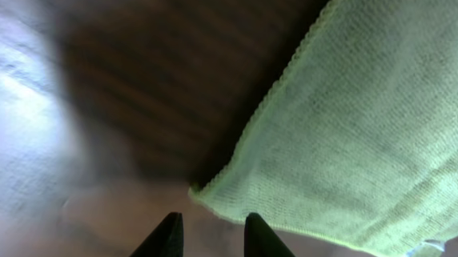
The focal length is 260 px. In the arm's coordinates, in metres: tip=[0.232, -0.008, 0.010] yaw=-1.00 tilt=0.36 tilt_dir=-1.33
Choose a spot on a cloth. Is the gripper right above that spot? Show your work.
Cloth: at (346, 168)
Going straight down, the gripper lands at: (190, 180)
Offset right in the image ≈ 0.090 m
Offset up in the image ≈ -0.015 m (measured in the arm's xy plane; from this camera angle, the point appears above the landing spot)
Image right, in the arm's axes = (cos(yaw), sin(yaw)) = (cos(-1.00), sin(-1.00)) = (0.540, -0.841)
Image up, in the arm's axes = (-sin(yaw), cos(yaw)) = (0.841, 0.540)
Move = offset right × image right + offset up × image up = 0.090 × (0.540, -0.841) + (-0.015) × (0.841, 0.540) = (0.036, -0.084) m
Target = tip + move = (0.232, -0.008) + (0.036, -0.084) = (0.268, -0.092) m
Distance to move = √(0.036² + (-0.084)²) = 0.091 m
Lined up (within 0.02 m)? 0.091 ≥ 0.02, so no
